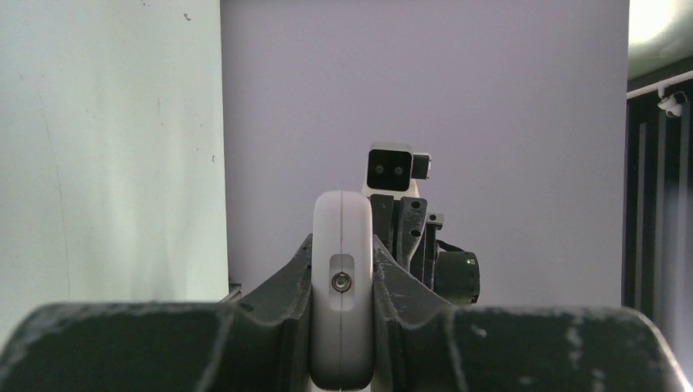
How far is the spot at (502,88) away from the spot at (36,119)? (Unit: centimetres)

84.4

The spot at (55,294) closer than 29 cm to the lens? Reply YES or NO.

NO

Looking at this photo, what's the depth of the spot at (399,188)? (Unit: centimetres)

33.9

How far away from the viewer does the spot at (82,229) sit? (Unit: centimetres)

41.4

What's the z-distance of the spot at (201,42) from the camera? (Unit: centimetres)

71.1

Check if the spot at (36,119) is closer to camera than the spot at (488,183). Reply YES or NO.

YES

